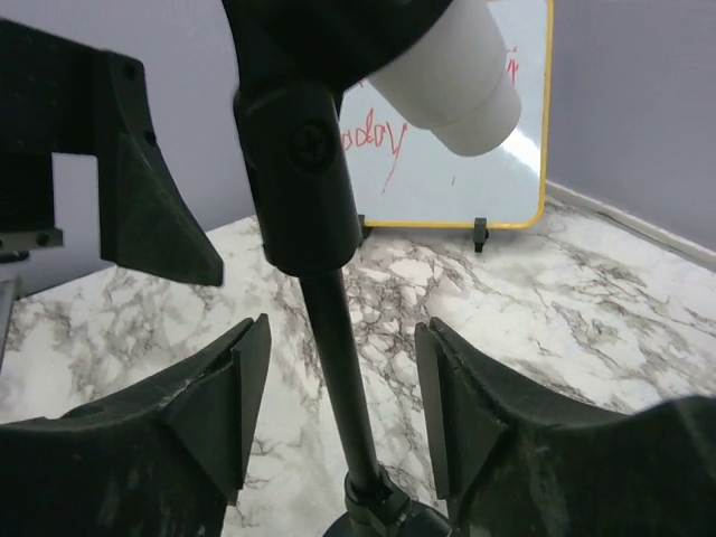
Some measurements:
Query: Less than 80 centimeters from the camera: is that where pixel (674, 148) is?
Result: Yes
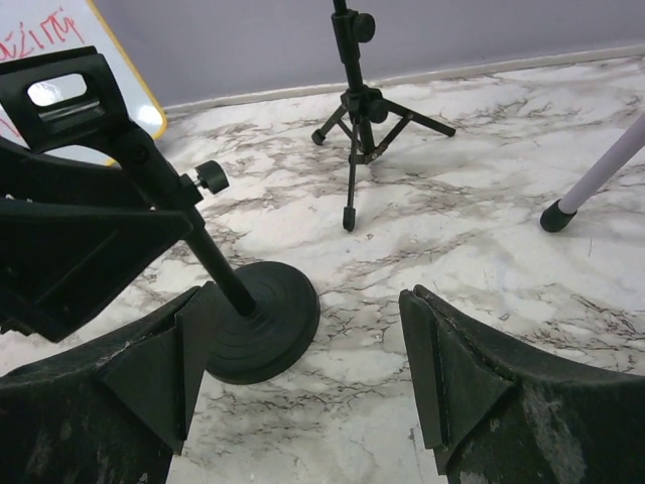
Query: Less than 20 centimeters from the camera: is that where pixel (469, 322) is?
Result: Yes
